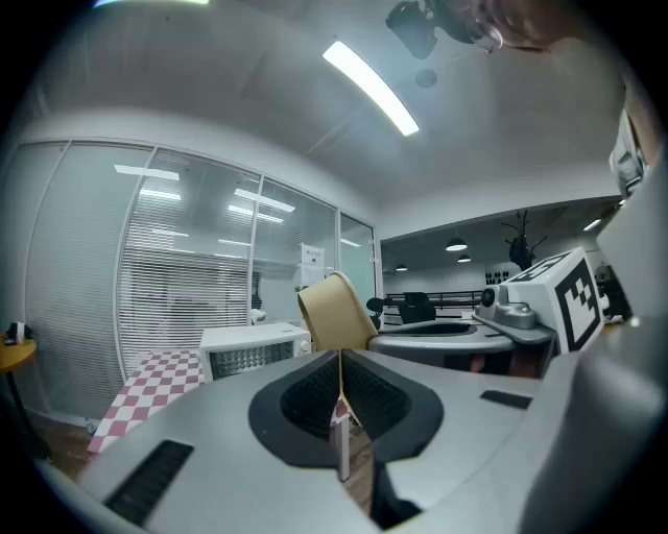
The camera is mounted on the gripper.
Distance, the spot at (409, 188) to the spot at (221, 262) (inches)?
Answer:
Around 112.0 in
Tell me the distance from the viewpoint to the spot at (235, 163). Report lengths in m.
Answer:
Around 1.173 m
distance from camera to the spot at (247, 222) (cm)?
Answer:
Around 127.1 cm
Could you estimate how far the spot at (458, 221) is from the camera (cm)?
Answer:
Around 179.6 cm
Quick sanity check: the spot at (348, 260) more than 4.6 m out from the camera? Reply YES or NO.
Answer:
NO
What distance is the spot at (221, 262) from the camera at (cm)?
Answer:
Around 109.9 cm
